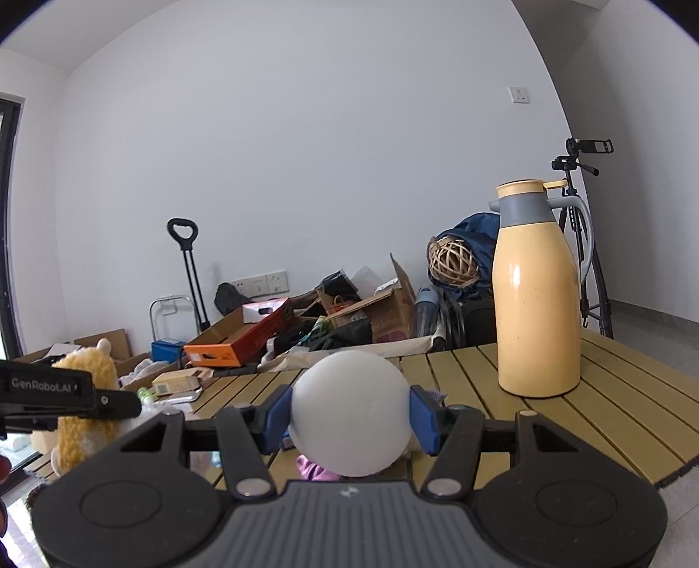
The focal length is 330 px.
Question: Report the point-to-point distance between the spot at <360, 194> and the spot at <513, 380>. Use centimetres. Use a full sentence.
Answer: The 3D distance between the spot at <360, 194> and the spot at <513, 380> comes to 101.0 cm.

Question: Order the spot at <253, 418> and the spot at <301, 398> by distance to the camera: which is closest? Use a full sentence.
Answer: Out of the spot at <253, 418> and the spot at <301, 398>, closest to the camera is the spot at <253, 418>.

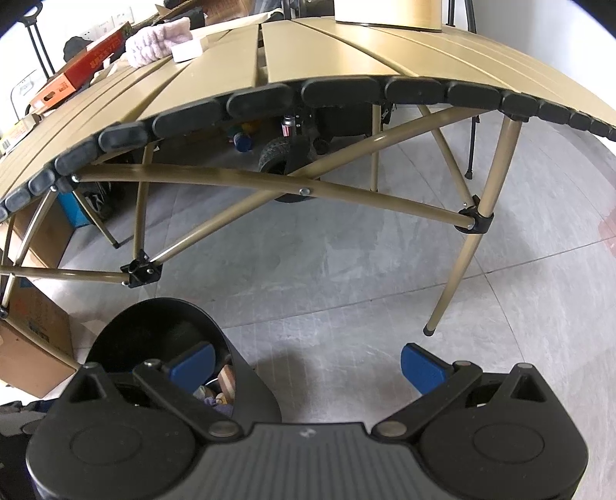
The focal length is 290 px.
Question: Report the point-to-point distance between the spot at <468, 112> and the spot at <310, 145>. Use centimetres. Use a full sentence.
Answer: The 3D distance between the spot at <468, 112> and the spot at <310, 145> comes to 52.2 cm.

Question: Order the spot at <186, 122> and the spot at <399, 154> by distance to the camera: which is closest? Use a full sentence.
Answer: Out of the spot at <186, 122> and the spot at <399, 154>, closest to the camera is the spot at <186, 122>.

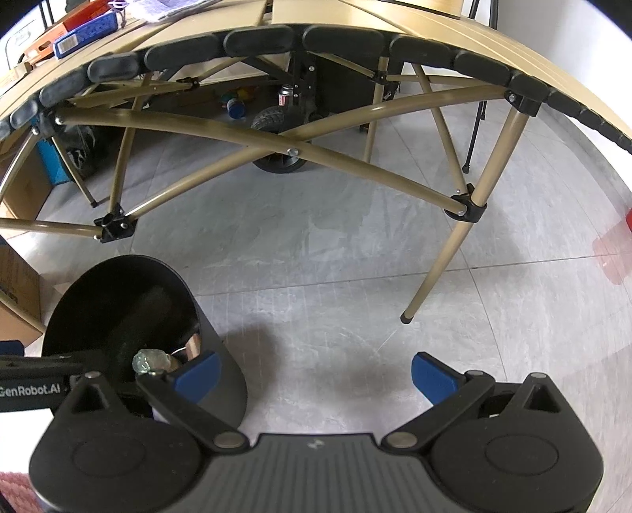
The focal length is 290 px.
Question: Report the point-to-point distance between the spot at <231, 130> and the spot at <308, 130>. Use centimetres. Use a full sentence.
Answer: The 3D distance between the spot at <231, 130> and the spot at <308, 130> comes to 6.0 cm.

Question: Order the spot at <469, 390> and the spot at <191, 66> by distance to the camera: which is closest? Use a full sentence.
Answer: Out of the spot at <469, 390> and the spot at <191, 66>, closest to the camera is the spot at <469, 390>.

